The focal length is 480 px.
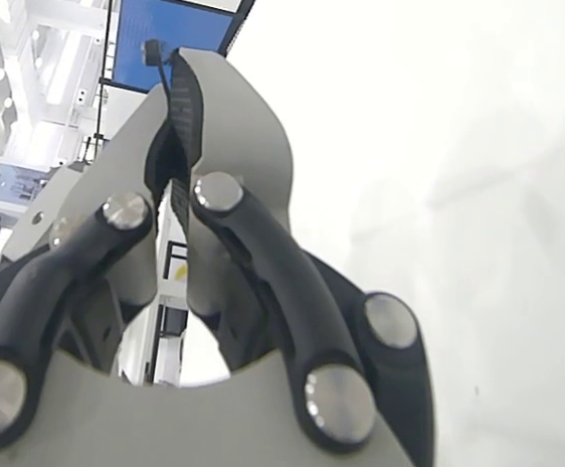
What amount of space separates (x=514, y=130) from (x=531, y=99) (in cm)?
1.2

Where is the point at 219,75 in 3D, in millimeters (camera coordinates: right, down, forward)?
(-15, -40, 110)

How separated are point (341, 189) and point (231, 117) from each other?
194mm

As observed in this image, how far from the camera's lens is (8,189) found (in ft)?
14.584

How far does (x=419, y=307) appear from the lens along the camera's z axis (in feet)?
0.728

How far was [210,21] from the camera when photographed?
2958mm

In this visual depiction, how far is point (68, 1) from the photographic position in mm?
5806

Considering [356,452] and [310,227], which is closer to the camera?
[356,452]

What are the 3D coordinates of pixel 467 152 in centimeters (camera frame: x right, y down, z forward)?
(7.3, -3.5, 20.1)

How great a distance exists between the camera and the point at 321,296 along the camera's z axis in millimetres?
82

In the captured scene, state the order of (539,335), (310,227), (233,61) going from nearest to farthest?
1. (539,335)
2. (310,227)
3. (233,61)

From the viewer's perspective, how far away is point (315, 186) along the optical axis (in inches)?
12.79

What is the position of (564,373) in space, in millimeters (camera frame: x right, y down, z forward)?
(75, 34, 164)

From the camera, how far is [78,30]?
5999 millimetres

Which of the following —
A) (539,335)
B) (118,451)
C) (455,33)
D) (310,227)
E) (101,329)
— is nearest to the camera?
(118,451)

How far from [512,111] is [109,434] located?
0.565 ft

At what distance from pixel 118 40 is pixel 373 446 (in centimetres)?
363.3

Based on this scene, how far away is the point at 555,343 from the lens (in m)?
0.167

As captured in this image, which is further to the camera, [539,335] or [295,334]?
[539,335]

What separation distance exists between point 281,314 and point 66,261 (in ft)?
0.125

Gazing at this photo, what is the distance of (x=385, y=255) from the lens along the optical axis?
0.247m

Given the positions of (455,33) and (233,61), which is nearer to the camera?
(455,33)

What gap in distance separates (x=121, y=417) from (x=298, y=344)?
27mm
